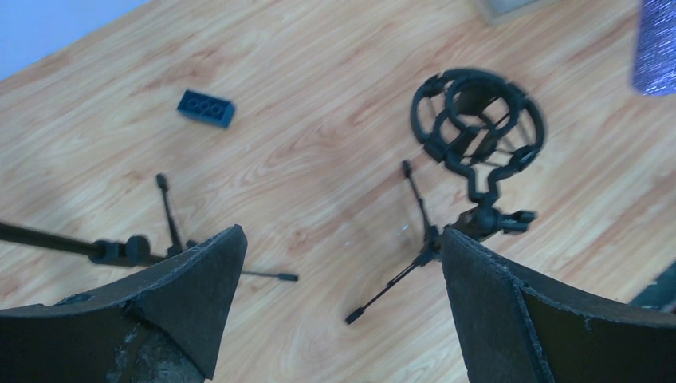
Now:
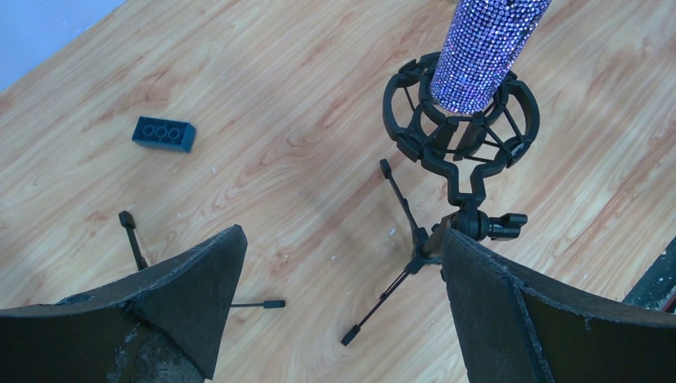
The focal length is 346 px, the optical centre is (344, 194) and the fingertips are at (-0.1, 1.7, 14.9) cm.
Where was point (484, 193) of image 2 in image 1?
[498, 194]
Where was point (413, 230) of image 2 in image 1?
[425, 227]
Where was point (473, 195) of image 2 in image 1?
[489, 195]
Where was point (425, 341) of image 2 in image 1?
[421, 330]
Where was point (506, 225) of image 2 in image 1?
[519, 220]
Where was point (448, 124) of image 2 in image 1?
[469, 132]
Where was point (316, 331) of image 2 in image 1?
[322, 308]
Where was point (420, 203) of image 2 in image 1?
[433, 206]
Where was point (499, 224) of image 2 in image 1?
[512, 219]
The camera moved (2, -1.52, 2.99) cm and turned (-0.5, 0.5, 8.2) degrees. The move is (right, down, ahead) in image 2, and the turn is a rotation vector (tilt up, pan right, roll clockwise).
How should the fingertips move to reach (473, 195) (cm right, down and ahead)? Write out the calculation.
In image 1: (489, 195)
Lens distortion: small
Without the rotation = (489, 195) rotated by (0.5, -0.5, -8.2) degrees = (484, 172)
Shift in y = 172 - 195 = -23 px
Pixels from centre = 172 - 194 = -22 px
Depth = (focal length · move down - pixels from centre · move ahead) / shift = (346 · (-1.52) - (-22) · 2.99) / (-23) = (-525.92 - (-65.78)) / (-23) = -460.14 / (-23) = 20.0 cm
Right of the camera = (x - centre x) · depth / focal length = (473 - 344) · 20.0 / 346 = 7.5 cm
Down from the camera = (y - centre y) · depth / focal length = (195 - 194) · 20.0 / 346 = 0.1 cm
Offset = (right, down, depth) - fingertips = (7.5, 0.1, 20.0) - (-0.1, 1.7, 14.9) = (7.6, -1.6, 5.1) cm
Would the fingertips close on that exact spot? no
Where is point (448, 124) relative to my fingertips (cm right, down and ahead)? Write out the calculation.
In image 1: (469, 132)
Lens distortion: too large to triangulate
Depth ≈ 20.0 cm
Right of the camera = (x - centre x) · depth / focal length = (448 - 344) · 20.0 / 346 = 6.0 cm
Down from the camera = (y - centre y) · depth / focal length = (124 - 194) · 20.0 / 346 = -4.0 cm
Offset = (right, down, depth) - fingertips = (6.0, -4.0, 20.0) - (-0.1, 1.7, 14.9) = (6.1, -5.7, 5.1) cm
Would the fingertips close on that exact spot? no
